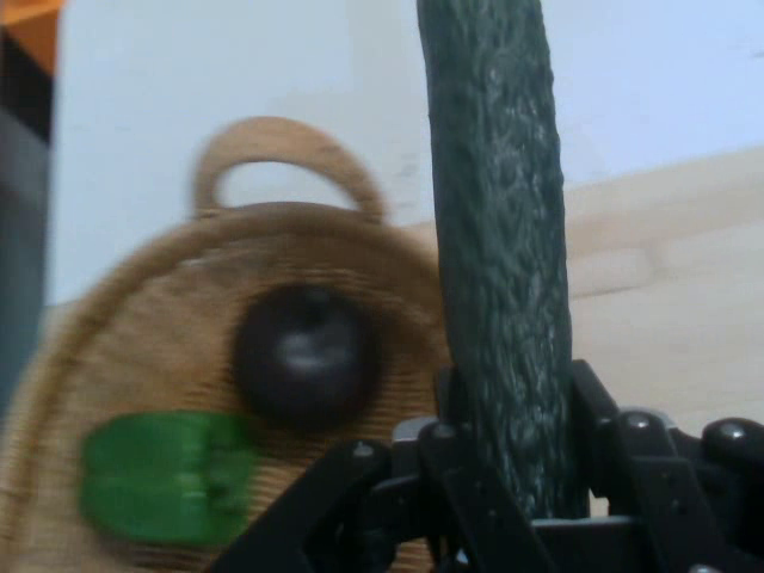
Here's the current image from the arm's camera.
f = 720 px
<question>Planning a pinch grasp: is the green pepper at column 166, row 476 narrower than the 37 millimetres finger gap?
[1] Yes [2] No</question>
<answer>2</answer>
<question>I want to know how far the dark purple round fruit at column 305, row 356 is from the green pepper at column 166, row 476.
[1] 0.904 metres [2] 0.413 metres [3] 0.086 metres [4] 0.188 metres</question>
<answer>3</answer>
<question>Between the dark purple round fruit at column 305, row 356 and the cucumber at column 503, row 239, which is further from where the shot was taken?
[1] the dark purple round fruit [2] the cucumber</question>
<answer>1</answer>
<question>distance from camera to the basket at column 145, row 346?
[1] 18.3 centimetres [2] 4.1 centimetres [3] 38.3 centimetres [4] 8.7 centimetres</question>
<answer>3</answer>
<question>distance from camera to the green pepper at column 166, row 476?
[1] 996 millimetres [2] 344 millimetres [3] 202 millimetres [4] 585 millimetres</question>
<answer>2</answer>
